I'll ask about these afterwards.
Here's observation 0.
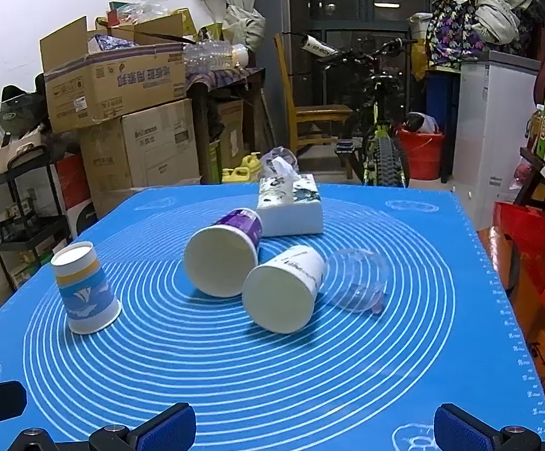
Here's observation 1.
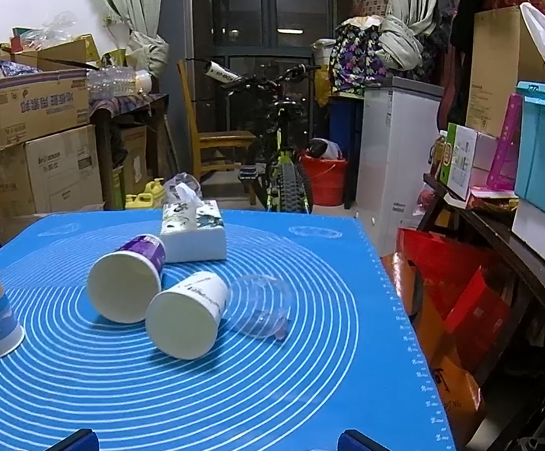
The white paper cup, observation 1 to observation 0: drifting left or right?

right

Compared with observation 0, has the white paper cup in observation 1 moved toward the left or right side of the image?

left

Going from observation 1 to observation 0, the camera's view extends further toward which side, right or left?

left

